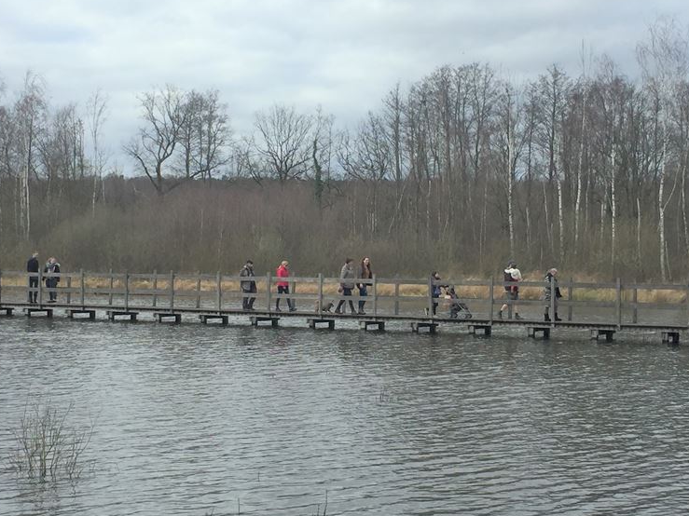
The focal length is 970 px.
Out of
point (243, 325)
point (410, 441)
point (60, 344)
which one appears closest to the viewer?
point (410, 441)

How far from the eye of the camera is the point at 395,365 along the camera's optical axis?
22.6 meters

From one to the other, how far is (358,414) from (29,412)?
5.43 meters

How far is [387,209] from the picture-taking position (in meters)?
64.0

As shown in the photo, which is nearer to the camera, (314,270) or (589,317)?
(589,317)

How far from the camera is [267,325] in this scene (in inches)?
1284

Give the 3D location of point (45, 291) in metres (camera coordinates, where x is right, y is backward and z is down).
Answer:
(-11.00, -35.75, 1.22)

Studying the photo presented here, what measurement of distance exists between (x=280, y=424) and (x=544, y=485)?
4948 mm

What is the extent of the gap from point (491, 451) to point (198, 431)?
446 cm

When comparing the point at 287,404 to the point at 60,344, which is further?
the point at 60,344

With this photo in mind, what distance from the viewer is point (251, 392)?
18579mm

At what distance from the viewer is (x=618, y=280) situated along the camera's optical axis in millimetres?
27149

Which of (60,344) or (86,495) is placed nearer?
(86,495)

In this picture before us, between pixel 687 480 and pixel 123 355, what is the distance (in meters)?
15.6

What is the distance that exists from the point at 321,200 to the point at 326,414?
51.9 meters

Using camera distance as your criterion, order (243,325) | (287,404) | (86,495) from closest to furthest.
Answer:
(86,495) → (287,404) → (243,325)

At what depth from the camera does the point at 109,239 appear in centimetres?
5996

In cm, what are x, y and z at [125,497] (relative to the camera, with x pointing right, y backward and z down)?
(-256, -1137, 280)

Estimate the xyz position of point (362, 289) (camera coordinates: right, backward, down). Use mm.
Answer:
(574, -31523, 1011)

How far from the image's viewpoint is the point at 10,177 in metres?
65.8

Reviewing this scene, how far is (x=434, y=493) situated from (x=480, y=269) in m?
39.6

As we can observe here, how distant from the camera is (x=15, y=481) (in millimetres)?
11946

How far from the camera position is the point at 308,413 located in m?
16.4
